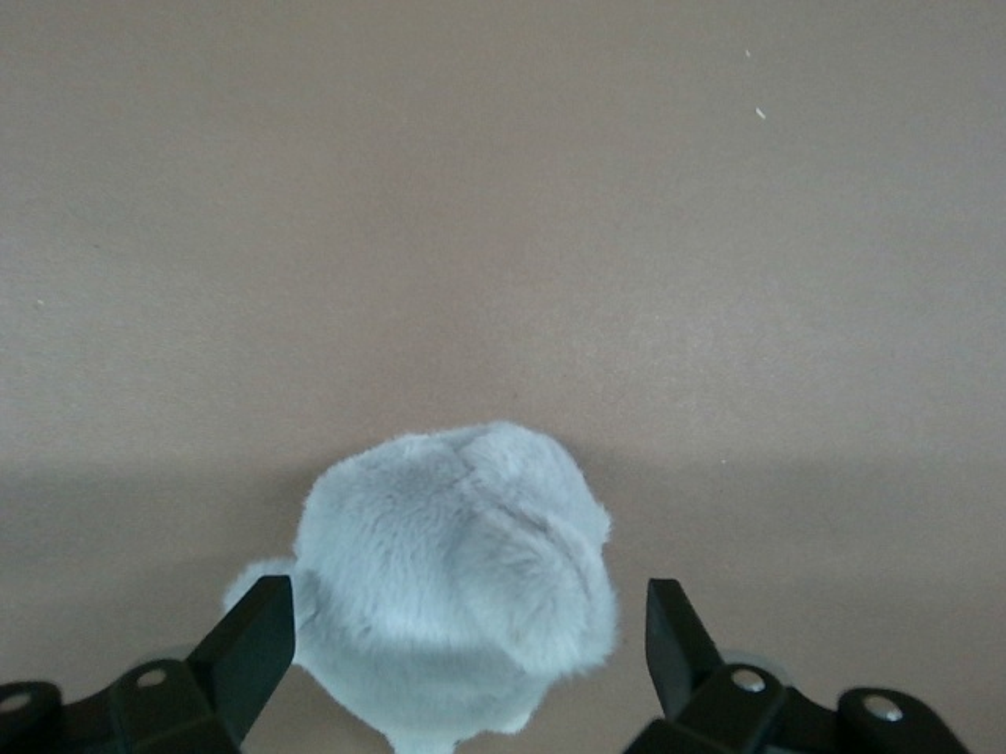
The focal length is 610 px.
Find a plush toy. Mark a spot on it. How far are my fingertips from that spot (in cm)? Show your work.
Where the fingertips would meet: at (469, 613), depth ≈ 16.4 cm
Plush toy: at (451, 588), depth ≈ 13.4 cm
Ahead = object depth − fingertip depth = 13.4 − 16.4 = -3.0 cm
Right of the fingertips ≈ -0.2 cm
Down from the fingertips ≈ -1.7 cm
Straight-line distance = √(ahead² + right² + down²) = √((-3.0)² + (-0.2)² + (-1.7)²) = 3.5 cm
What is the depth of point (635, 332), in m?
0.224
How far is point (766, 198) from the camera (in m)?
0.236
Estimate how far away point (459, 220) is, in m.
0.218
